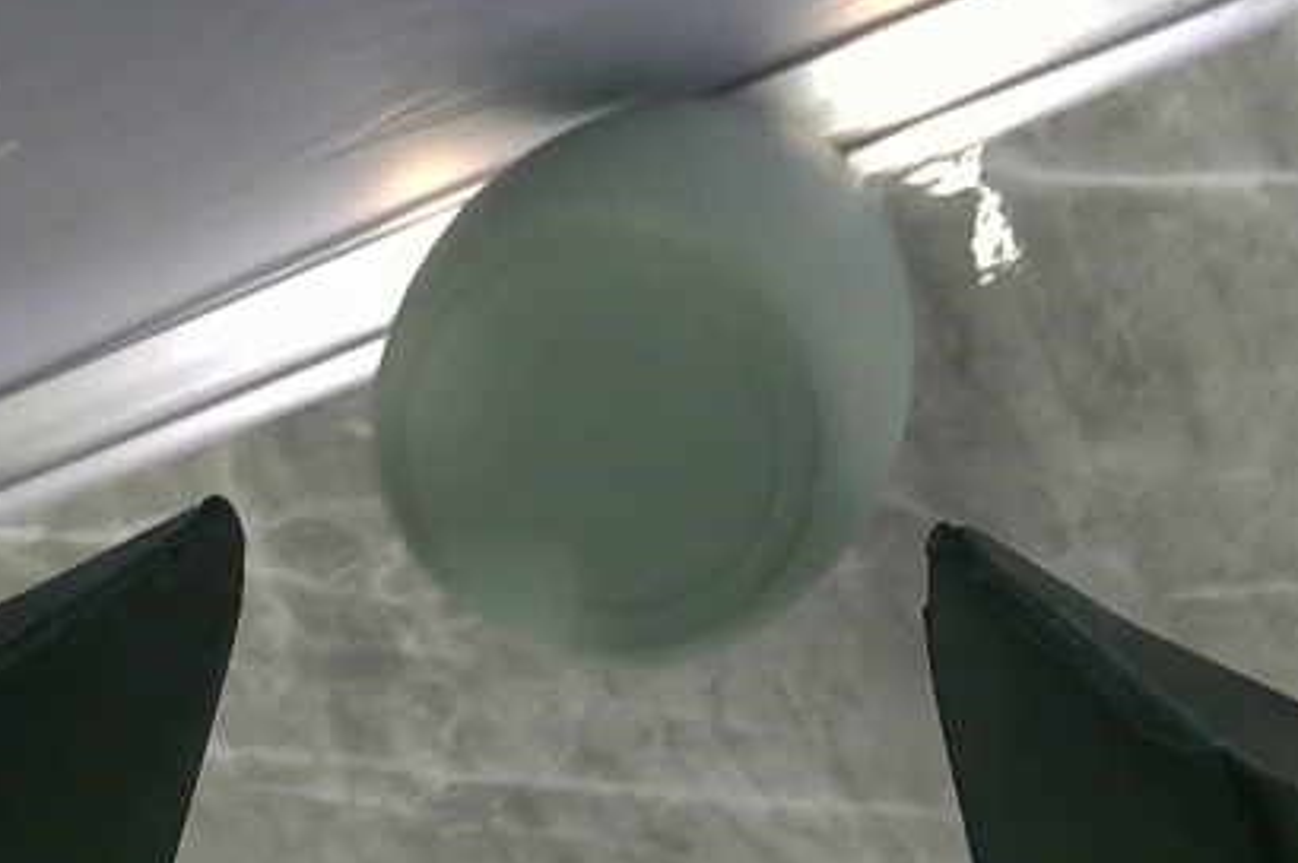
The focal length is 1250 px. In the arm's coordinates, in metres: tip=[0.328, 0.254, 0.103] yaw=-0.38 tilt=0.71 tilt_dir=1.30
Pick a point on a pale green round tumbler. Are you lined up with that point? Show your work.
Pale green round tumbler: pixel (645, 382)
Going straight down, the gripper lands at: (581, 545)
Offset right in the image: about 0.009 m
Offset up in the image: about 0.022 m
Image right, in the arm's axes = (cos(yaw), sin(yaw)) = (cos(-0.38), sin(-0.38)) = (0.929, -0.371)
Image up, in the arm's axes = (-sin(yaw), cos(yaw)) = (0.371, 0.929)
Move = offset right * image right + offset up * image up = 0.009 * (0.929, -0.371) + 0.022 * (0.371, 0.929) = (0.017, 0.017) m
Goal = tip + move = (0.328, 0.254) + (0.017, 0.017) = (0.345, 0.271) m
Length of the move = sqrt(0.017^2 + 0.017^2) = 0.024 m
Lined up (within 0.02 m)? 0.024 >= 0.02, so no
